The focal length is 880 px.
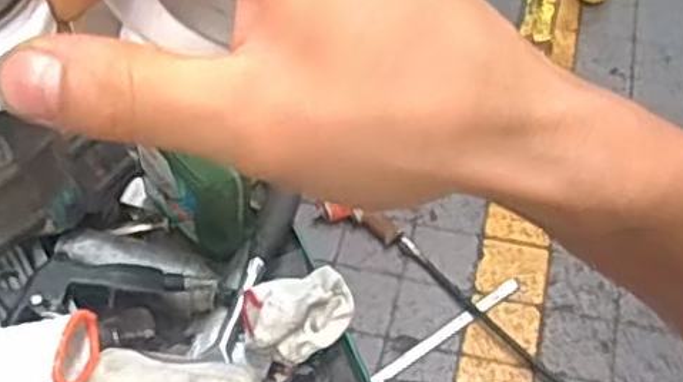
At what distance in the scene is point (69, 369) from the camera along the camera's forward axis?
653 mm

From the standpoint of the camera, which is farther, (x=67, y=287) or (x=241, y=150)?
(x=67, y=287)

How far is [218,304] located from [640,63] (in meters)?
1.818

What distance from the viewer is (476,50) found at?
21.6cm

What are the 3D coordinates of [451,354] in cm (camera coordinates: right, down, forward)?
(22.4, 33.2, 179.5)

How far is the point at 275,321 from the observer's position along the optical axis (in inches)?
29.99

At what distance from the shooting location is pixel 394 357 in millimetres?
1822

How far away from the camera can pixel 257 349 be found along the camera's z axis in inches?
30.60

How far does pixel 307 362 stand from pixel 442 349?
3.503 feet

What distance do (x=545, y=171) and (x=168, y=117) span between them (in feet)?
0.312

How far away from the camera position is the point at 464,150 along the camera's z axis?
216mm

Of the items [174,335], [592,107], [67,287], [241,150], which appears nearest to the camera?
[241,150]

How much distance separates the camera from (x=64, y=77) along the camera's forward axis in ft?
0.693

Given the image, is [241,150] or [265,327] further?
[265,327]

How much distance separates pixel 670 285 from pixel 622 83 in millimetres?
2064

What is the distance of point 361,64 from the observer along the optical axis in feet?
0.671

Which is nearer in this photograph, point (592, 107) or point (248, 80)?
point (248, 80)

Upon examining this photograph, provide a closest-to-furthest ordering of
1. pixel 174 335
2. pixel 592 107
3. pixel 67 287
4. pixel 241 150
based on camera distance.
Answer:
pixel 241 150
pixel 592 107
pixel 67 287
pixel 174 335

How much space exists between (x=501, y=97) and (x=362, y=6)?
4.1cm

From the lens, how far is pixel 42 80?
212mm

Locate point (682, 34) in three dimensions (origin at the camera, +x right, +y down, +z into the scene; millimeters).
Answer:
(929, -426, 2394)

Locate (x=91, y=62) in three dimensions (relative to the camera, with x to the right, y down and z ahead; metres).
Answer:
(-0.059, -0.031, 0.211)

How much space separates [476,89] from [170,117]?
0.242 ft
